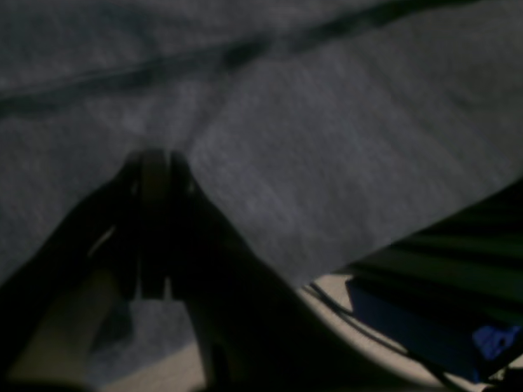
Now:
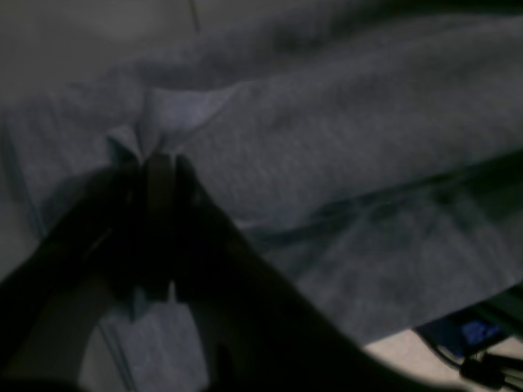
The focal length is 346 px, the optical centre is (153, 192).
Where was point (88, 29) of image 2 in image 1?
out of view
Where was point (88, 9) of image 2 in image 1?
out of view
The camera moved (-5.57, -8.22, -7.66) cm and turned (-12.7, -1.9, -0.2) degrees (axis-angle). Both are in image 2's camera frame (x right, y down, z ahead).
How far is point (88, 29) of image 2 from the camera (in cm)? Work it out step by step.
Match in image 1: out of view, so can't triangulate
Estimated depth ≈ 15.2 cm
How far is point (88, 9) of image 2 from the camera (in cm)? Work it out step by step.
Match in image 1: out of view, so can't triangulate
Estimated depth ≈ 15.0 cm
